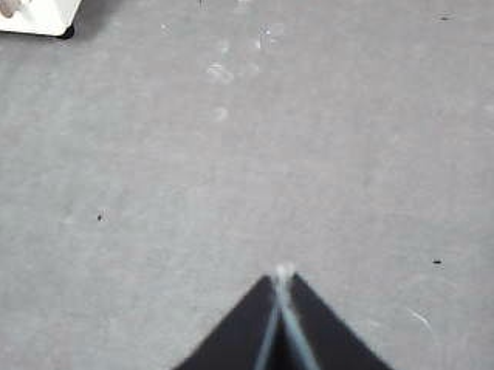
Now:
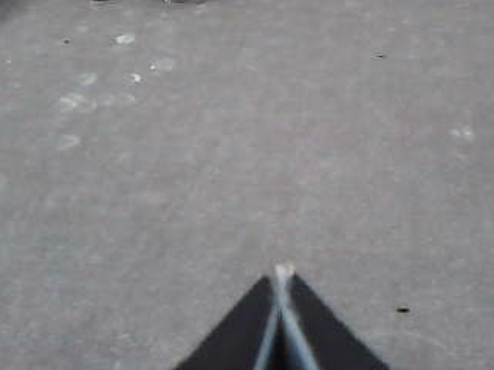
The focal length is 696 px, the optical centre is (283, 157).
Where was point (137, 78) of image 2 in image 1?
[258, 45]
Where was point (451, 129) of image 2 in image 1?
[488, 104]
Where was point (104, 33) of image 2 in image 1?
out of view
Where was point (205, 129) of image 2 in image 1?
[311, 101]
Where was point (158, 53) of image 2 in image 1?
[271, 14]
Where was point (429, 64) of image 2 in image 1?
[481, 28]
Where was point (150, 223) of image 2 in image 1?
[283, 189]
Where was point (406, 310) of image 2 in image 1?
[439, 261]
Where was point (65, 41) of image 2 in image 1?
out of view
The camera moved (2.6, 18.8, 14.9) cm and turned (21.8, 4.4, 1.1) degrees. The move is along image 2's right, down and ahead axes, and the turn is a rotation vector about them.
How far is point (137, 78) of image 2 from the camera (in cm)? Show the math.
In image 1: (258, 45)
Lens distortion: small
Corrected for the turn = (258, 45) rotated by (-21.8, -4.4, -1.1) degrees = (203, 315)
Disparity in y = 315 - 78 = 237 px
Pixels from centre = 315 - 157 = 158 px
Depth = (focal length * move down - pixels from centre * move ahead) / disparity = (696 * 18.8 - 158 * 14.9) / 237 = (13084.8 - 2354.2) / 237 = 10730.6 / 237 = 45.3 cm
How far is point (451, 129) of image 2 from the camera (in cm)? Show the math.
In image 1: (488, 104)
Lens distortion: small
Corrected for the turn = (488, 104) rotated by (-21.8, -4.4, -1.1) degrees = (440, 371)
Disparity in y = 371 - 129 = 242 px
Pixels from centre = 371 - 157 = 214 px
Depth = (focal length * move down - pixels from centre * move ahead) / disparity = (696 * 18.8 - 214 * 14.9) / 242 = (13084.8 - 3188.6) / 242 = 9896.2 / 242 = 40.9 cm
